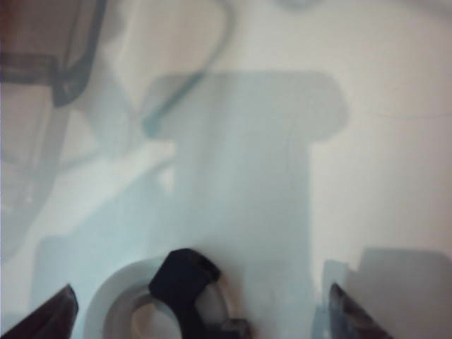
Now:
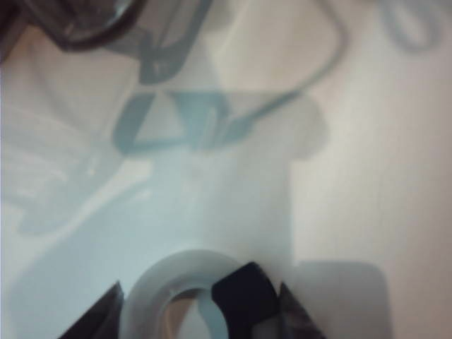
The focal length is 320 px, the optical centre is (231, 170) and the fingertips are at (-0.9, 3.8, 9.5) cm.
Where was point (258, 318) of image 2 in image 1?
[195, 294]
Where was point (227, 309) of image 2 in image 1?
[169, 300]
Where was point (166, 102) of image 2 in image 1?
[79, 118]
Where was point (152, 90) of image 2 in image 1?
[66, 110]
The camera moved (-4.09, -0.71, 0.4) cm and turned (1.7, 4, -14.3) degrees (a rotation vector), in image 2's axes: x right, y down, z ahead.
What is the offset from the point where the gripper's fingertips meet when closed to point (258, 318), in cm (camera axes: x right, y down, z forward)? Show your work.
In image 1: (195, 294)
Lens distortion: small
Without the rotation = (195, 294) rotated by (-1.7, -4, 14.3) degrees = (140, 291)
Shift in x = 140 - 258 = -118 px
Pixels from centre = 140 - 231 = -91 px
Depth = (focal length * move right - pixels from centre * move ahead) / shift = (320 * (-4.09) - (-91) * 0.4) / (-118) = (-1308.8 - (-36.4)) / (-118) = -1272.4 / (-118) = 10.8 cm
Right of the camera = (x - centre x) * depth / focal length = (258 - 231) * 10.8 / 320 = 0.9 cm
Down from the camera = (y - centre y) * depth / focal length = (318 - 170) * 10.8 / 320 = 5.0 cm
Offset = (right, down, depth) - fingertips = (0.9, 5.0, 10.8) - (-0.9, 3.8, 9.5) = (1.8, 1.2, 1.3) cm
Between the fingers? maybe
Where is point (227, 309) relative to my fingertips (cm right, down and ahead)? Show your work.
In image 1: (169, 300)
Lens distortion: small
Without the rotation = (169, 300) rotated by (-1.7, -4, 14.3) degrees = (112, 291)
Shift in x = 112 - 227 = -115 px
Pixels from centre = 112 - 231 = -119 px
Depth = (focal length * move right - pixels from centre * move ahead) / shift = (320 * (-4.09) - (-119) * 0.4) / (-115) = (-1308.8 - (-47.6)) / (-115) = -1261.2 / (-115) = 11.0 cm
Right of the camera = (x - centre x) * depth / focal length = (227 - 231) * 11.0 / 320 = -0.1 cm
Down from the camera = (y - centre y) * depth / focal length = (309 - 170) * 11.0 / 320 = 4.8 cm
Offset = (right, down, depth) - fingertips = (-0.1, 4.8, 11.0) - (-0.9, 3.8, 9.5) = (0.8, 1.0, 1.5) cm
Between the fingers? maybe
